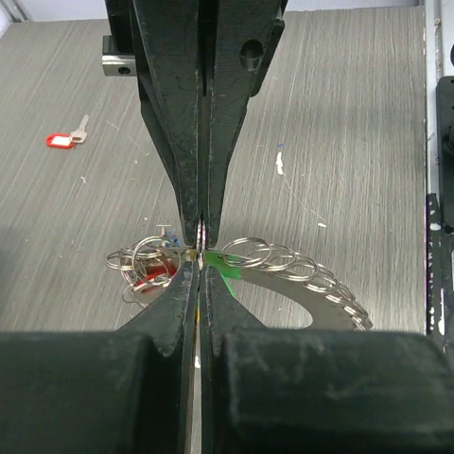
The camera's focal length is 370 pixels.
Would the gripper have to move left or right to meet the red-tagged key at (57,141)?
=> left
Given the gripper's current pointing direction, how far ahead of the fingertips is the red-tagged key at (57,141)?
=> 34.1 centimeters
